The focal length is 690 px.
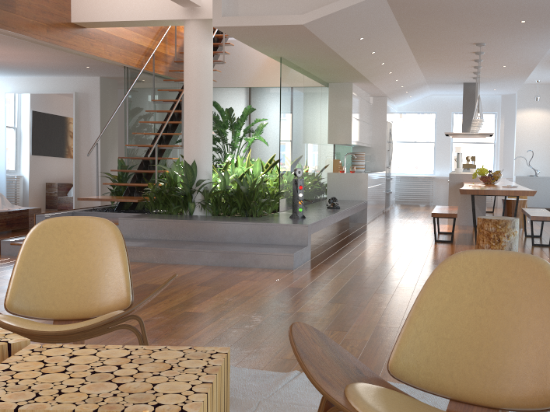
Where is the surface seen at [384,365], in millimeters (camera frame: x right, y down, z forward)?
(554, 807, 3450)

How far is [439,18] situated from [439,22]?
0.21 m

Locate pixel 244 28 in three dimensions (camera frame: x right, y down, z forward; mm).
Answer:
(-286, -1694, 6617)

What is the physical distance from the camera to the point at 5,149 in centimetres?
1216

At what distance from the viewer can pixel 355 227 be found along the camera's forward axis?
1047 centimetres

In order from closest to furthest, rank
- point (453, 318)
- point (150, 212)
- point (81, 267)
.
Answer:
1. point (453, 318)
2. point (81, 267)
3. point (150, 212)

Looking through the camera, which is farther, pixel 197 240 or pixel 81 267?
pixel 197 240

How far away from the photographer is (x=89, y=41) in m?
8.59

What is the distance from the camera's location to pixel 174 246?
6.84m

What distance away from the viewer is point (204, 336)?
159 inches

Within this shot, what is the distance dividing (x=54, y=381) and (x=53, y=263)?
5.86 ft

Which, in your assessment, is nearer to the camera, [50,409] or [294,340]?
[50,409]

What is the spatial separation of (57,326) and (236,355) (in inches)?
44.1

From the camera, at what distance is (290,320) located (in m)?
4.42

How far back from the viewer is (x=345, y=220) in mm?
10885

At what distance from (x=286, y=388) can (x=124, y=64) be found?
725cm

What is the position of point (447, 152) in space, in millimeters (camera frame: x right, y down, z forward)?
(3976, -1228, 15676)

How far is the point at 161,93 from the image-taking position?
10.9m

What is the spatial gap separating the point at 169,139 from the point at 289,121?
177 cm

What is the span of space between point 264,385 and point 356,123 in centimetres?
884

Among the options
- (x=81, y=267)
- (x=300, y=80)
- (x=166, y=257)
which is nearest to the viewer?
(x=81, y=267)

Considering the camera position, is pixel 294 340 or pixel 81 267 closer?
pixel 294 340

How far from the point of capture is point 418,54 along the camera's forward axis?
31.6 feet
